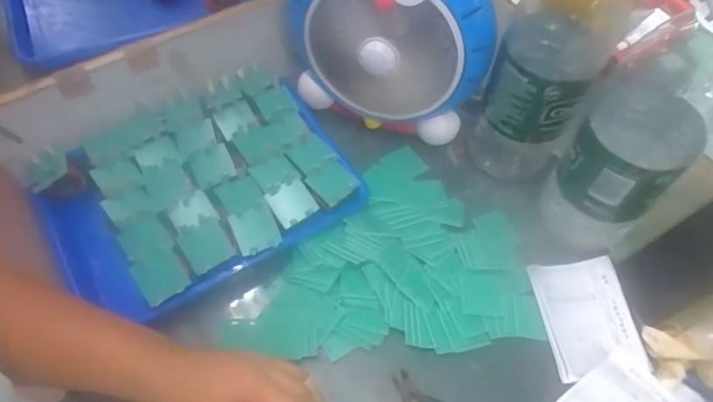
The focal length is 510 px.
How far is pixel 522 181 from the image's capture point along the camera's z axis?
649 mm

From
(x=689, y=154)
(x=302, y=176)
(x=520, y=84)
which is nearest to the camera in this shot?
(x=689, y=154)

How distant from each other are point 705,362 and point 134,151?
0.633 meters

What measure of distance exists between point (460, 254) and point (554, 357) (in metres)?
0.143

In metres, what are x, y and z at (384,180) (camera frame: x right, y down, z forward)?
(0.034, -0.025, 0.623)

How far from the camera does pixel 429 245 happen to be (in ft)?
1.907

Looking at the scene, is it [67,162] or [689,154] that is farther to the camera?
[67,162]

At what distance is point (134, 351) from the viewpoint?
1.367 ft

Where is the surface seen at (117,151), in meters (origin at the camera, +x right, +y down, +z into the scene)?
(-0.271, -0.056, 0.578)

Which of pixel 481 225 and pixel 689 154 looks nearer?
pixel 689 154

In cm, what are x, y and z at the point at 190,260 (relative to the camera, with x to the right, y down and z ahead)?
(-16.9, 6.1, 52.1)

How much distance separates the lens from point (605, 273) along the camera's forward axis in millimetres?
573

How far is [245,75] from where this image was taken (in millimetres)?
639

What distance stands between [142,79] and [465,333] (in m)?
0.457

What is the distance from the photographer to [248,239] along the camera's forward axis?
0.536 metres

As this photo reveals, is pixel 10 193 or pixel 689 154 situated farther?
pixel 10 193

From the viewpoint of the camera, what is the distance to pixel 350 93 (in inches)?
26.57

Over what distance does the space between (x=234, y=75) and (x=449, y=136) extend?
0.914 ft

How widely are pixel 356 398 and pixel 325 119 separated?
1.139ft

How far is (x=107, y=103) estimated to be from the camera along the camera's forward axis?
57.6 cm

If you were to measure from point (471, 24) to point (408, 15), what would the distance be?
7.4 cm

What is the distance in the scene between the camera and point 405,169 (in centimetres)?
63.9

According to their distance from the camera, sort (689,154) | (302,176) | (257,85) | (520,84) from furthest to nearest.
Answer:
(257,85) → (302,176) → (520,84) → (689,154)
